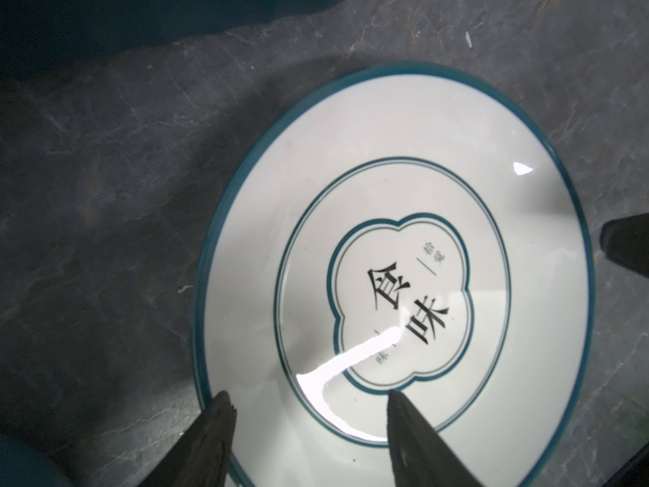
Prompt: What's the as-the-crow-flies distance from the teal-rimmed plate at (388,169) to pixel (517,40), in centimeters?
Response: 14.4 cm

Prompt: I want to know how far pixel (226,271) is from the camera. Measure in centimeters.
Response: 10.0 cm

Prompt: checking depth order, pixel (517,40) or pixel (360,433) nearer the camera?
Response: pixel (360,433)

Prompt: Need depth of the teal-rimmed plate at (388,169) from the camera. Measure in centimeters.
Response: 12.7 cm

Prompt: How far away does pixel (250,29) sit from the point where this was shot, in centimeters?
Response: 13.0 cm

